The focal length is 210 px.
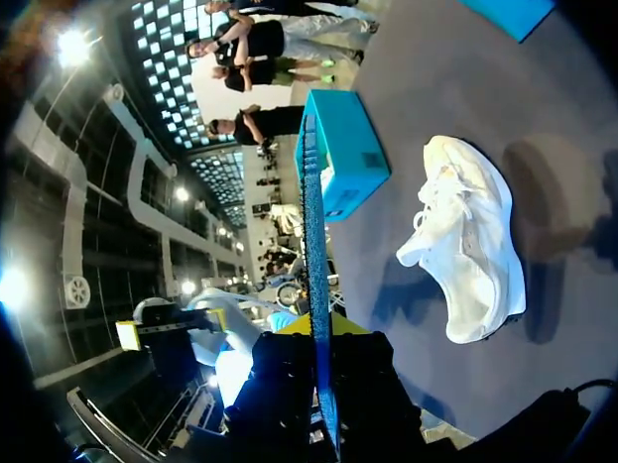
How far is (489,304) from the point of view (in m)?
0.154

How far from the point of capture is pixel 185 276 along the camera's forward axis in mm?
6300

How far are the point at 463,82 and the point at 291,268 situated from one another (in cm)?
357.5

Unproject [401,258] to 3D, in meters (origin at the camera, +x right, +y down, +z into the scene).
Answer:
(0.097, 0.028, 0.204)

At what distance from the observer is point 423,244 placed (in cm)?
17.0

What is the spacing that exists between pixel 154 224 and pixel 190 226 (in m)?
1.857

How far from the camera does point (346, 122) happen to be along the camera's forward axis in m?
0.467

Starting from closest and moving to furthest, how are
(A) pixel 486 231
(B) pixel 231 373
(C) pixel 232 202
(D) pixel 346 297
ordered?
(A) pixel 486 231 → (D) pixel 346 297 → (B) pixel 231 373 → (C) pixel 232 202

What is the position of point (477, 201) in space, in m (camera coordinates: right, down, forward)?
(0.193, -0.036, 0.181)

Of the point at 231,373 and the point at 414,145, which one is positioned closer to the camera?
the point at 414,145

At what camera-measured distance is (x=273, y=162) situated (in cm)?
738.2

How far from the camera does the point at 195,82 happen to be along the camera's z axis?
12.061ft

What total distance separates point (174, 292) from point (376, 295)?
23.439 ft

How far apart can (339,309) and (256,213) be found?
5.108 meters

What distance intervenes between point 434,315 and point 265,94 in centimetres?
608.6

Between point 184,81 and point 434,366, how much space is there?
6.443 m

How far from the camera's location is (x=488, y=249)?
16.1cm

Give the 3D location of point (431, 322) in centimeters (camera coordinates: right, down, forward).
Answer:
(25.9, 19.7, 36.2)

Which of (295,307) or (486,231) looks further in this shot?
(295,307)

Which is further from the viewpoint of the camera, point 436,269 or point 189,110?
point 189,110

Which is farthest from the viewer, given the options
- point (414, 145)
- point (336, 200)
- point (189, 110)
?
point (189, 110)

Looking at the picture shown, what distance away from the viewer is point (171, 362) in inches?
7.51

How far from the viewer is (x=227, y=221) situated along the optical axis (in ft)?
25.361
